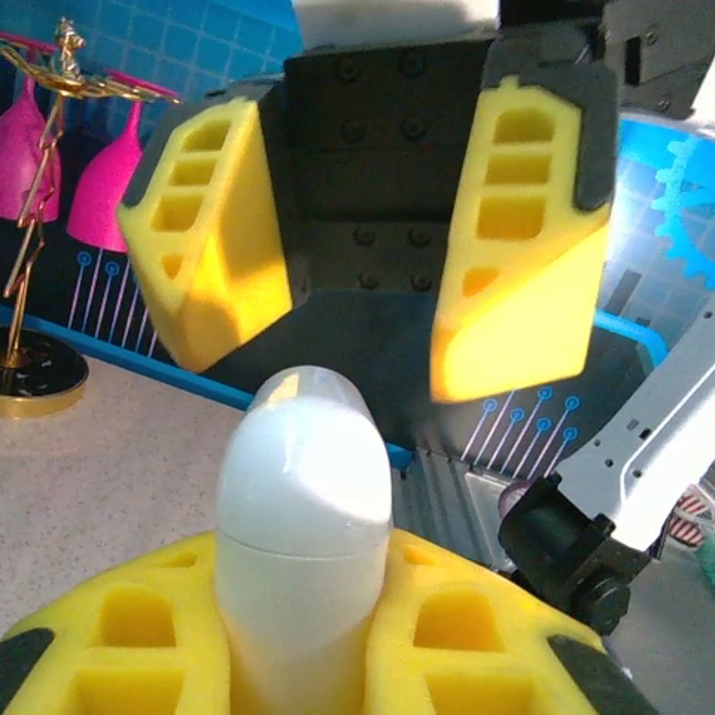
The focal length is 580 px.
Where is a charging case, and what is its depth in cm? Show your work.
Position in the image: (303, 507)
Edge pixels: (217, 538), (390, 542)
Size in the image = √((390 - 217)² + (542 - 538)²) = 173 px
Physical size ≈ 2.0 cm
Depth = focal length · physical size / size in the image = 580 · 2.0 / 173 = 6.7 cm
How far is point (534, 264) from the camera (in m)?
0.092
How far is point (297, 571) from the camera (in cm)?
6.2
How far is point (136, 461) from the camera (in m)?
0.536
